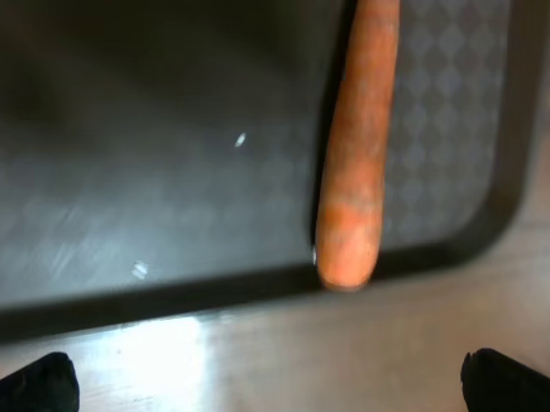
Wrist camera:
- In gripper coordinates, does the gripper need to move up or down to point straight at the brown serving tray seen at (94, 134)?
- up
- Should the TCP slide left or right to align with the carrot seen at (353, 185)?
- right
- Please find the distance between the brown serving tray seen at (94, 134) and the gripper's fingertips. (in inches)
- 4.6 inches
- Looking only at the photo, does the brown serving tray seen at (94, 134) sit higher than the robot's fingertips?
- yes
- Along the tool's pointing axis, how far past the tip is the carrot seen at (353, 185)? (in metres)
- 0.087 metres
